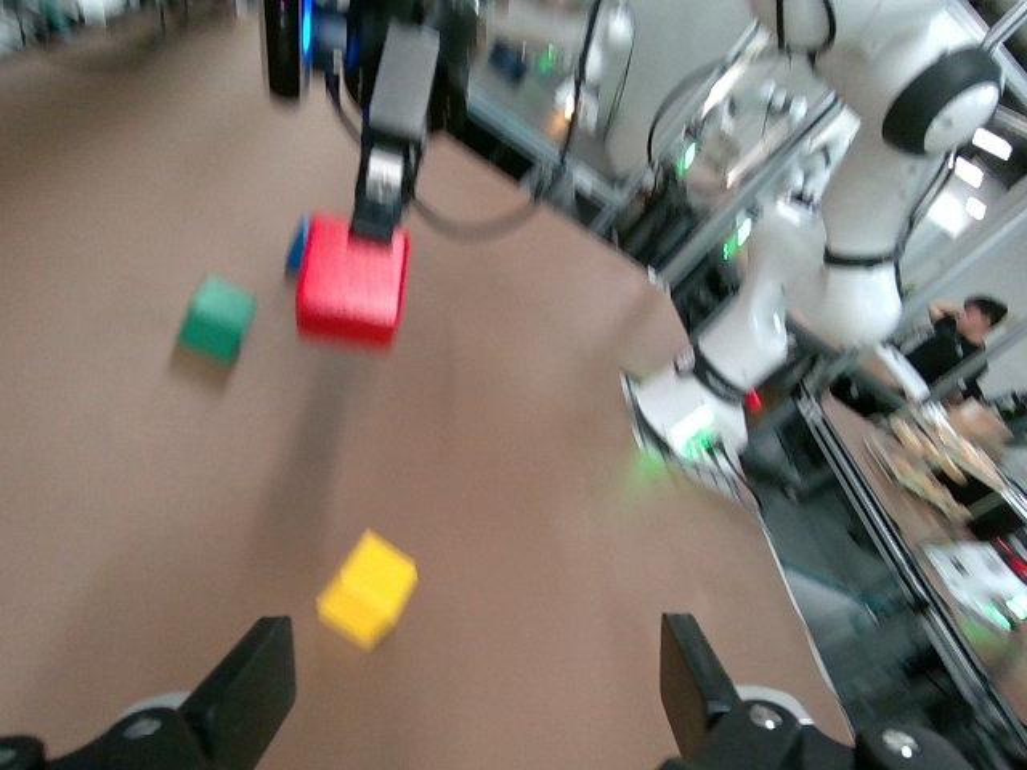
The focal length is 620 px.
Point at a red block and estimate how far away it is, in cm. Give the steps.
Position in the image: (350, 287)
Endpoints: (301, 272), (403, 292)
Size in pixels = √((403 - 301)² + (292 - 272)²) = 104 px
Physical size ≈ 6.5 cm
Depth = focal length · physical size / size in pixels = 620 · 6.5 / 104 = 38.8 cm
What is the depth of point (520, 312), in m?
1.094
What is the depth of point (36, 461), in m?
0.440
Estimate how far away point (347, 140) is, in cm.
117.8
